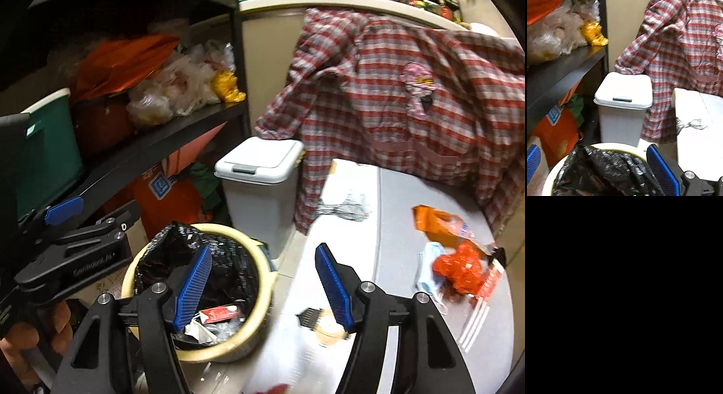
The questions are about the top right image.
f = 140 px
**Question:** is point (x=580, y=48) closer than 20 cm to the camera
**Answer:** No

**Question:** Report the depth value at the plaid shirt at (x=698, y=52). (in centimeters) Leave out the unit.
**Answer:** 55.1

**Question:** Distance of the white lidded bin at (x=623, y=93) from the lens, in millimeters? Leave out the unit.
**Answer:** 473

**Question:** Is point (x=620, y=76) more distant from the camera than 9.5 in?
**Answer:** Yes

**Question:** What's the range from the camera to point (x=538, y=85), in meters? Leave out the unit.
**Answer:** 0.241

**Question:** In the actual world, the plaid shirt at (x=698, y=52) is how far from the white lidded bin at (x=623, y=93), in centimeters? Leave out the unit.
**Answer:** 38.9

